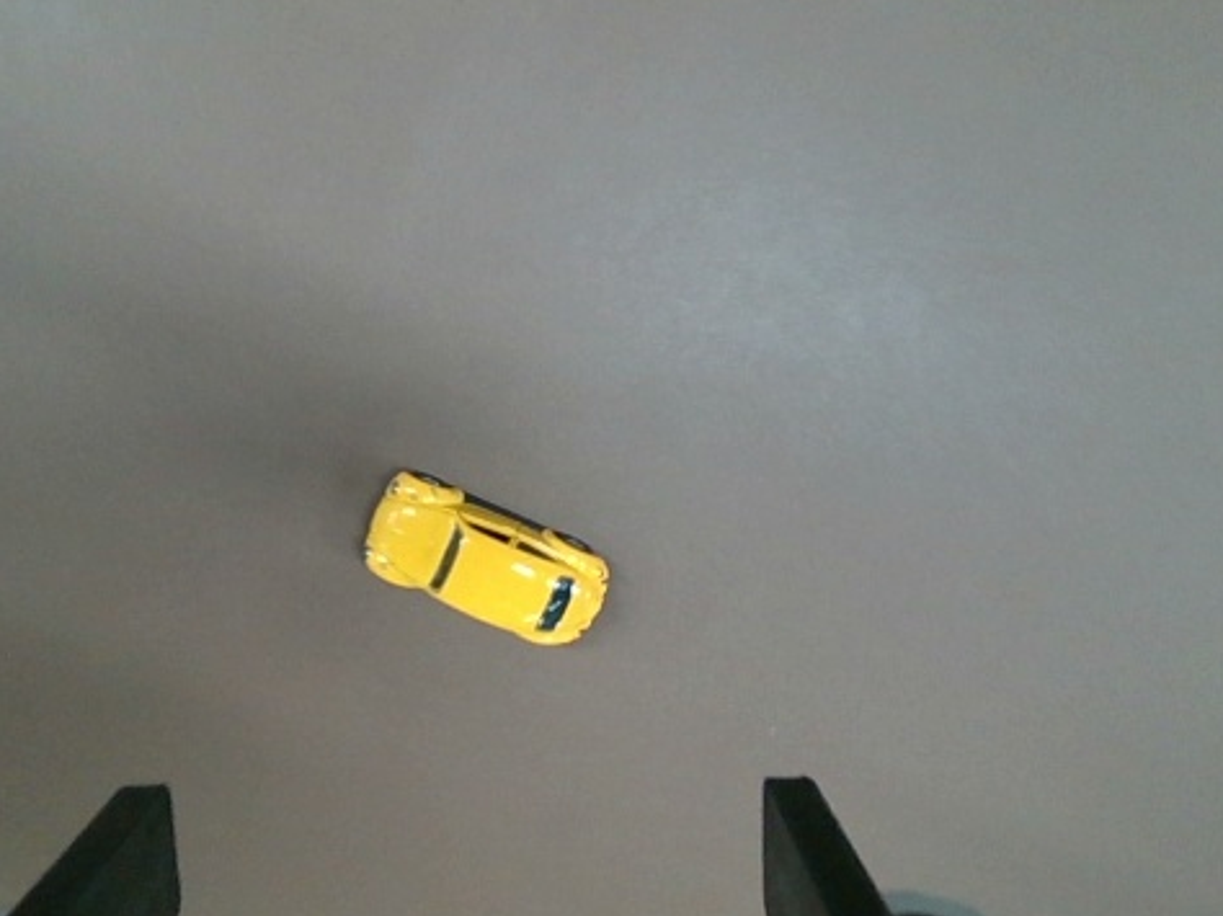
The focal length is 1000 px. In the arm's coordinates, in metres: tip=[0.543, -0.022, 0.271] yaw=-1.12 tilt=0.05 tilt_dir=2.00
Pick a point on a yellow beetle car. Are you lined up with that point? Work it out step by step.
Yellow beetle car: at (517, 574)
Where the gripper would land: (536, 491)
Error right in the picture ≈ -0.007 m
Error up in the picture ≈ -0.026 m
Picture right, in the arm's axes = (cos(yaw), sin(yaw)) = (cos(-1.12), sin(-1.12)) = (0.436, -0.900)
Picture up, in the arm's axes = (-sin(yaw), cos(yaw)) = (0.900, 0.436)
Move = error right × picture right + error up × picture up = -0.007 × (0.436, -0.900) + (-0.026) × (0.900, 0.436) = (-0.026, -0.005) m
Target = tip + move = (0.543, -0.022) + (-0.026, -0.005) = (0.517, -0.027) m
Distance to move = √((-0.026)² + (-0.005)²) = 0.026 m
Lined up (within 0.02 m)? 0.026 ≥ 0.02, so no
